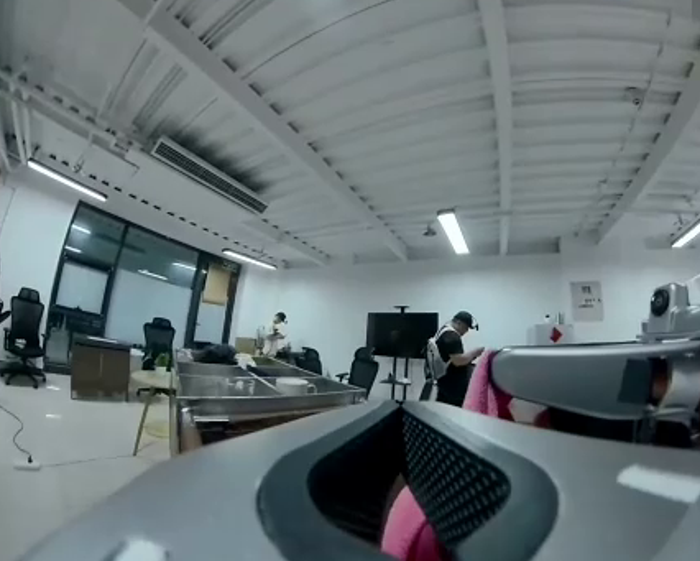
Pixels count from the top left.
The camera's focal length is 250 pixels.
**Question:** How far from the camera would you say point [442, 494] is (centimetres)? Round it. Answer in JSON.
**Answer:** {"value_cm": 7}

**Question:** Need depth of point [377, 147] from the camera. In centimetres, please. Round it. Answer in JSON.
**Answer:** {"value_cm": 213}

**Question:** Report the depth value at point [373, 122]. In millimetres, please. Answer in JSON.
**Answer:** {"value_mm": 1880}

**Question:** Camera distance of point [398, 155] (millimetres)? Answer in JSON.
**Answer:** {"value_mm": 2192}

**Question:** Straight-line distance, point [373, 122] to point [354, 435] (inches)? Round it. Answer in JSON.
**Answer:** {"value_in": 90}

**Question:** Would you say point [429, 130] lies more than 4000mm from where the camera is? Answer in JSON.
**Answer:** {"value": false}

